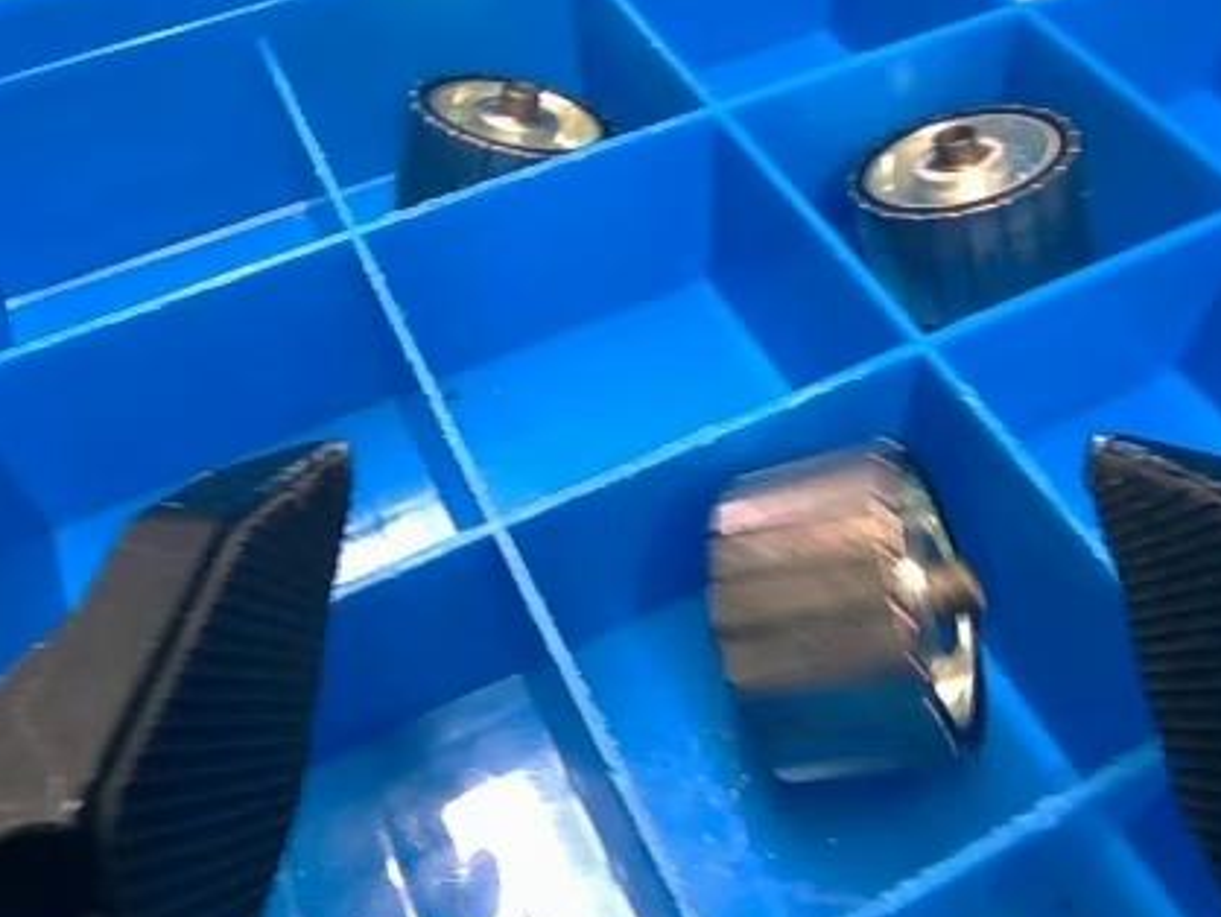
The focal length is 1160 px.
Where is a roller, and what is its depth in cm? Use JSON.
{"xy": [842, 611], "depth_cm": 12.4}
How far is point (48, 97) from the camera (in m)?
0.16
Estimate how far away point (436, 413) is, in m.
0.14
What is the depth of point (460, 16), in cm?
18.6
